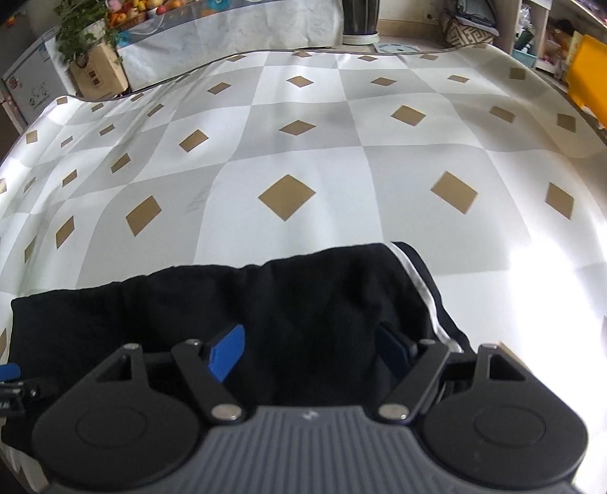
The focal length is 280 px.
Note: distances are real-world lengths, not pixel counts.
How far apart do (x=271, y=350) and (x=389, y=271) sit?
0.099 meters

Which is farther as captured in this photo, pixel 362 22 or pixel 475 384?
pixel 362 22

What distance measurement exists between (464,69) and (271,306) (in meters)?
0.694

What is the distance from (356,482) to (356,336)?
0.149 meters

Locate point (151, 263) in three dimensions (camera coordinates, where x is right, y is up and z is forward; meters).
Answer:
(-0.157, 0.000, 0.250)

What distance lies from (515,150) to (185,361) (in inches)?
17.32

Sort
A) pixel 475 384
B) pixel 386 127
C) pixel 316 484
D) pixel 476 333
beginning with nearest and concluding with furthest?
pixel 316 484
pixel 475 384
pixel 476 333
pixel 386 127

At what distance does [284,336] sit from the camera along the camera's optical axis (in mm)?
189

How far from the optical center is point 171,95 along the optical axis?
0.539 m

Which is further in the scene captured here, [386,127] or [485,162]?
[386,127]

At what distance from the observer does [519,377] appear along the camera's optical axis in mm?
65

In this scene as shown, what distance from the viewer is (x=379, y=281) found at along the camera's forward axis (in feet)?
0.650

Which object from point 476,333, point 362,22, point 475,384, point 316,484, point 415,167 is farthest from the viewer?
point 362,22

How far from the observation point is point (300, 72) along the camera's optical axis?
0.516m

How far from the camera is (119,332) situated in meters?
0.206

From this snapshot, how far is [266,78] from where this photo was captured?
1.630 ft

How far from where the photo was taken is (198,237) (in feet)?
0.848

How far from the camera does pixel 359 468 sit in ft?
0.135

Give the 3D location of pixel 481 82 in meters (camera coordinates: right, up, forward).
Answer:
(0.372, 0.389, 0.433)

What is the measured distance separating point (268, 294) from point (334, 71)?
56.8cm

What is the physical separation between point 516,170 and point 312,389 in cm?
35.3

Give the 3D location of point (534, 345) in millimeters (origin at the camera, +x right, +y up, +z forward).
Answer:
(189, -69, 176)
